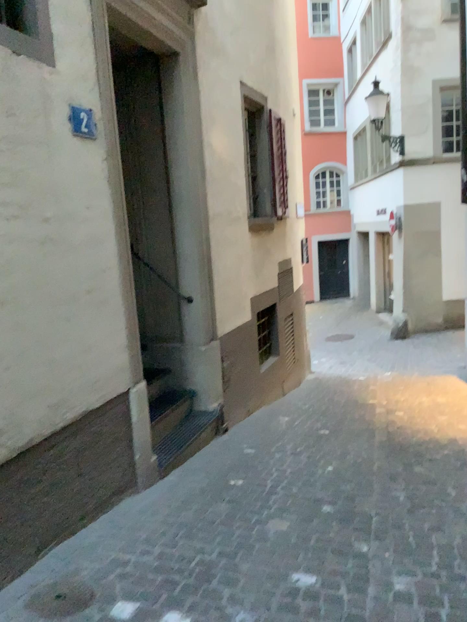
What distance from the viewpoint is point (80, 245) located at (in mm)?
2811

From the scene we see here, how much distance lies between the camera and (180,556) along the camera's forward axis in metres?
2.53

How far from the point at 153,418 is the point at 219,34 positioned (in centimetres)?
352

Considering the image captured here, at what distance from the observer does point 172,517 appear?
2.93 metres

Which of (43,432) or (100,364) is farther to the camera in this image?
(100,364)

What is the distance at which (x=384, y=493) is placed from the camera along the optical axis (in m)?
3.40

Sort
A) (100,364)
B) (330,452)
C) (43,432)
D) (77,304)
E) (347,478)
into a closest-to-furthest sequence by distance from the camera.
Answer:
(43,432) → (77,304) → (100,364) → (347,478) → (330,452)

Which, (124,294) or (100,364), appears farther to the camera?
(124,294)

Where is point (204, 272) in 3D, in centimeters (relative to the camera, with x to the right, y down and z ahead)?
(-24, -28, 446)

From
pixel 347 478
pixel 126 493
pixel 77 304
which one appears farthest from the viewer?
pixel 347 478

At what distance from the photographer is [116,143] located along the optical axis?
128 inches

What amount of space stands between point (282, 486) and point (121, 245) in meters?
1.91

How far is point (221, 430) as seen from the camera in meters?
4.69

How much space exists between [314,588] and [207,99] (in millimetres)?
3828

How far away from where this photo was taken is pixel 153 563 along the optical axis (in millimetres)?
2455

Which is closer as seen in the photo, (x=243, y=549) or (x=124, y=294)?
(x=243, y=549)

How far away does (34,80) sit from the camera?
97.6 inches

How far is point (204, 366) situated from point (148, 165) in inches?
69.6

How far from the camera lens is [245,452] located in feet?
13.6

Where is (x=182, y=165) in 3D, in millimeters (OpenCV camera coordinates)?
(-418, -1163, 4309)

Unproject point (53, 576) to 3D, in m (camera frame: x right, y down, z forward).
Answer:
(-0.81, 1.24, 2.34)

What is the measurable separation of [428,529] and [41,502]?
2.07m

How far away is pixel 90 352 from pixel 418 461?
271 cm
